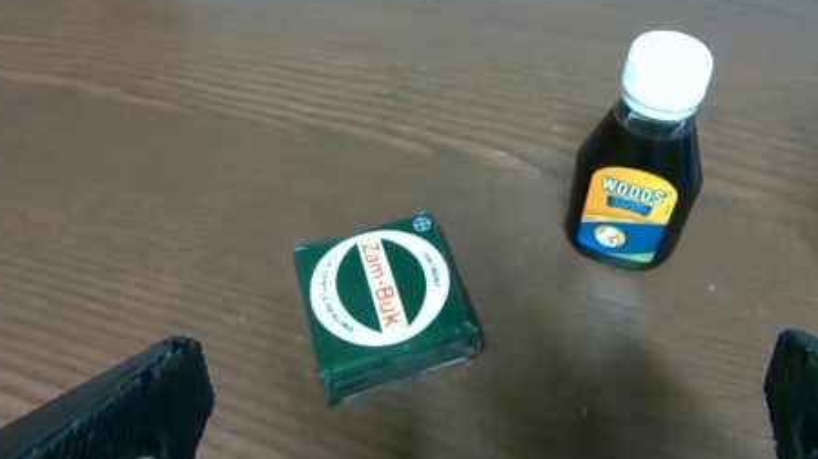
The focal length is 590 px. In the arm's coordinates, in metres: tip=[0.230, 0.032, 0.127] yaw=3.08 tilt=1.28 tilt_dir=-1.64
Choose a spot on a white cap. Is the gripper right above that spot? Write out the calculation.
White cap: at (671, 57)
Where the gripper would land: below the picture
Gap right in the picture: about 0.073 m
Gap up in the picture: about 0.137 m
Picture right, in the arm's axes = (cos(yaw), sin(yaw)) = (cos(3.08), sin(3.08)) = (-0.998, 0.062)
Picture up, in the arm's axes = (-sin(yaw), cos(yaw)) = (-0.062, -0.998)
Move = gap right * picture right + gap up * picture up = 0.073 * (-0.998, 0.062) + 0.137 * (-0.062, -0.998) = (-0.081, -0.132) m
Target = tip + move = (0.230, 0.032) + (-0.081, -0.132) = (0.149, -0.100) m
Distance to move = sqrt((-0.081)^2 + (-0.132)^2) = 0.155 m
Lined up (within 0.02 m)? 0.155 >= 0.02, so no
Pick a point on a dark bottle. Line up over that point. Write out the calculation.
Dark bottle: at (638, 157)
Where the gripper would land: below the picture
Gap right in the picture: about 0.068 m
Gap up in the picture: about 0.126 m
Picture right, in the arm's axes = (cos(yaw), sin(yaw)) = (cos(3.08), sin(3.08)) = (-0.998, 0.062)
Picture up, in the arm's axes = (-sin(yaw), cos(yaw)) = (-0.062, -0.998)
Move = gap right * picture right + gap up * picture up = 0.068 * (-0.998, 0.062) + 0.126 * (-0.062, -0.998) = (-0.076, -0.122) m
Target = tip + move = (0.230, 0.032) + (-0.076, -0.122) = (0.154, -0.090) m
Distance to move = sqrt((-0.076)^2 + (-0.122)^2) = 0.144 m
Lined up to begin with (within 0.02 m)? 0.144 >= 0.02, so no
